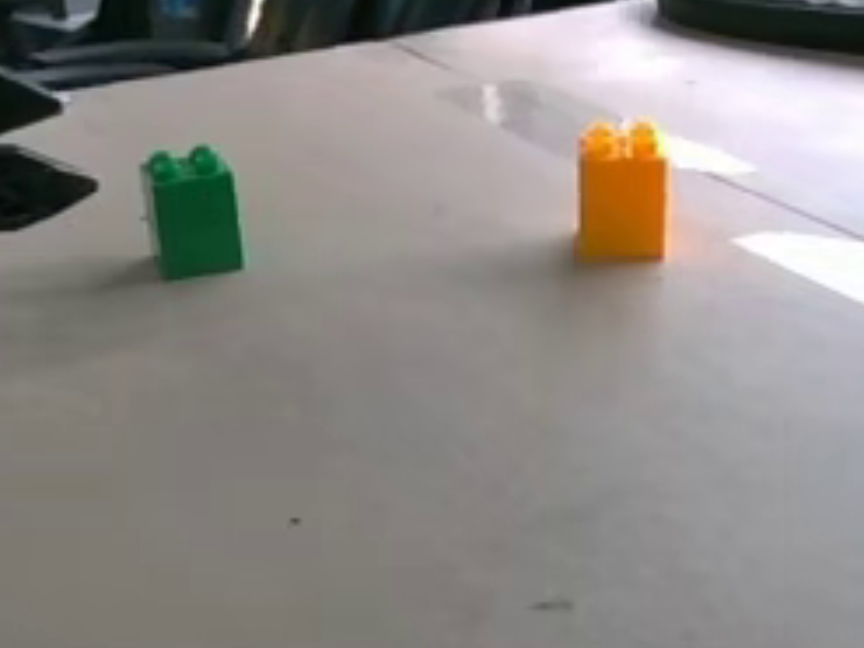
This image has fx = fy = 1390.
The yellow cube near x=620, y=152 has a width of 3.0 cm.
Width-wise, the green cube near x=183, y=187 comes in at 3.3 cm.
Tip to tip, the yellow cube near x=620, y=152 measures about 4.7 cm.
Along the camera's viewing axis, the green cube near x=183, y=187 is 49.0 cm out.
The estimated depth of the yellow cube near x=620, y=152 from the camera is 48.1 cm.
